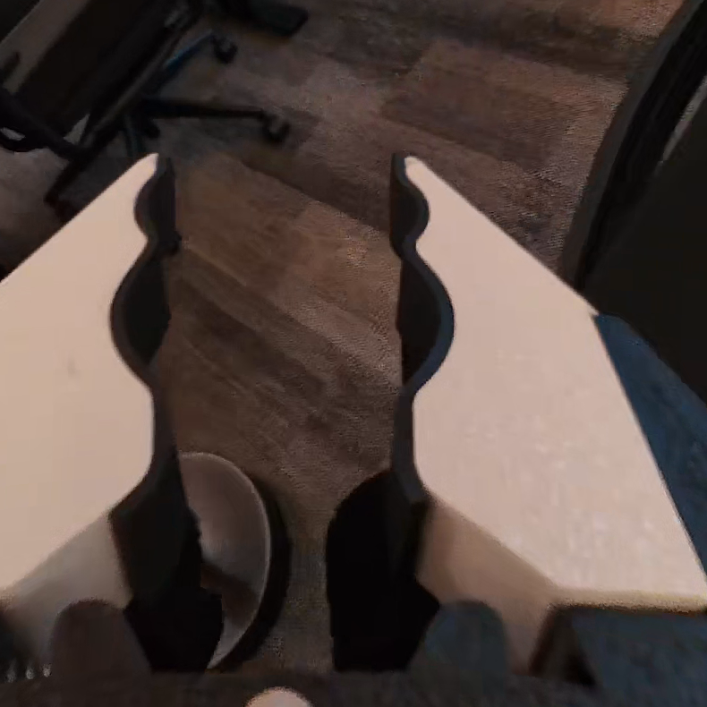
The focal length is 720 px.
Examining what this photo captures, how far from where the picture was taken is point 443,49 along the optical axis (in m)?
1.62

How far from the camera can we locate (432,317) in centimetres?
10.0

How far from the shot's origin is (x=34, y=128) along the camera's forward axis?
1305 mm

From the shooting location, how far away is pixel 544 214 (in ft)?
4.54

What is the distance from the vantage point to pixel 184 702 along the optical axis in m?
0.06

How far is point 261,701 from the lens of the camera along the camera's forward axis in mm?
56

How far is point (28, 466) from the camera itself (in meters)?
0.07
